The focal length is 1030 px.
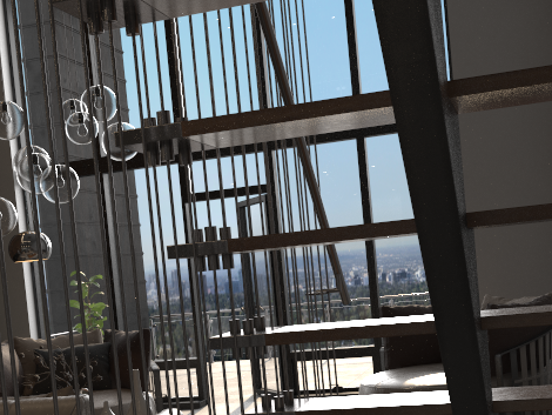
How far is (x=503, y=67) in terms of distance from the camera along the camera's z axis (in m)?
9.13

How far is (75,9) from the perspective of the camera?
184cm

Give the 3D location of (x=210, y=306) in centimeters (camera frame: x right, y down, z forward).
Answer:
(-177, 269, 2797)

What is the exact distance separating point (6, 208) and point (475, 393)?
423cm

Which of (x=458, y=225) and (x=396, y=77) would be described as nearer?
(x=396, y=77)

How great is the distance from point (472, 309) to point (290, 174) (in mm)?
7792

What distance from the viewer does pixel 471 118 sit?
361 inches

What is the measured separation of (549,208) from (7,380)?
647 cm

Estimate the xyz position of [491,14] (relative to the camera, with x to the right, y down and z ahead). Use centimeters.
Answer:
(179, -159, 917)

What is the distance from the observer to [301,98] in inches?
386

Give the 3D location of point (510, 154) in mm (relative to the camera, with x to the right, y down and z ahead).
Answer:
(1968, -425, 9085)

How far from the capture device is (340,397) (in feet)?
9.24

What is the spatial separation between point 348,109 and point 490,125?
7445mm

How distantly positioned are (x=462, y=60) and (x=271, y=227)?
651 centimetres

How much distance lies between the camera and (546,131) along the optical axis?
355 inches

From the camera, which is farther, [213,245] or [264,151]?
[264,151]

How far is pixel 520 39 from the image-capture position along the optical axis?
911 centimetres

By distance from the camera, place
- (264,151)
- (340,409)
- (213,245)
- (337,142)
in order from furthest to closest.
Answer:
(337,142) > (264,151) > (340,409) > (213,245)

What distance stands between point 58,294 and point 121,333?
2.13 meters

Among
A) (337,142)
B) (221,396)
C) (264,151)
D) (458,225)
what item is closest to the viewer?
(458,225)

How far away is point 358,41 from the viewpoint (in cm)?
970

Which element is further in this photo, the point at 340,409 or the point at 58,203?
the point at 340,409

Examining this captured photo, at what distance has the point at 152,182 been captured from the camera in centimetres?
1011
